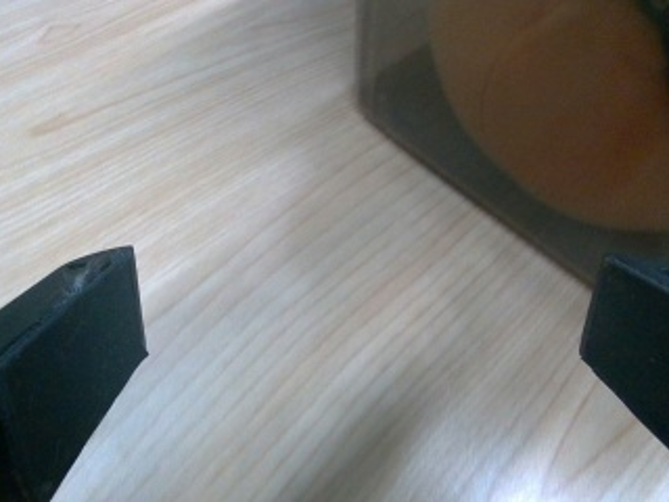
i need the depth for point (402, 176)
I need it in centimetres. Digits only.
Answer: 19.0
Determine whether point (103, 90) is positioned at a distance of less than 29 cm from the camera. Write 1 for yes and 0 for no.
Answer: 1
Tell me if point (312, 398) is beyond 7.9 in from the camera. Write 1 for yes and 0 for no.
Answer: 0
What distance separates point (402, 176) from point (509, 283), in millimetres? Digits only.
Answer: 60
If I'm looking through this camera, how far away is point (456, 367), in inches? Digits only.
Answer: 6.0
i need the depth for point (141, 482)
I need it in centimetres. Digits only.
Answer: 12.7
